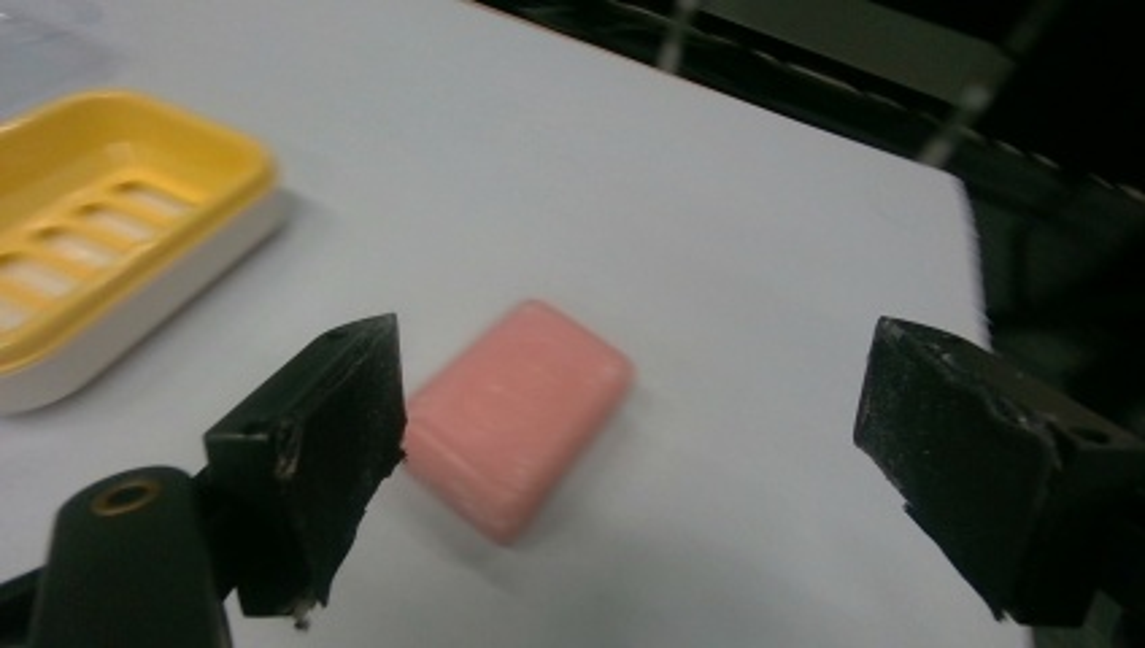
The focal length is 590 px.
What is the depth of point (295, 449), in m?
0.06
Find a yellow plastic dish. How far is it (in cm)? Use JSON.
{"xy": [136, 206], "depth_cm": 23.8}
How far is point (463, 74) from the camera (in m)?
0.38
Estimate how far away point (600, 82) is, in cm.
40.0
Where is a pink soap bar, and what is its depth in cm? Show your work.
Position in the image: (514, 406)
Endpoints: (442, 497), (574, 323)
Size in the image = sqrt((574 - 442)^2 + (497 - 323)^2) = 218 px
True size: about 7.5 cm
Depth = focal length * true size / size in the image = 590 * 7.5 / 218 = 20.3 cm
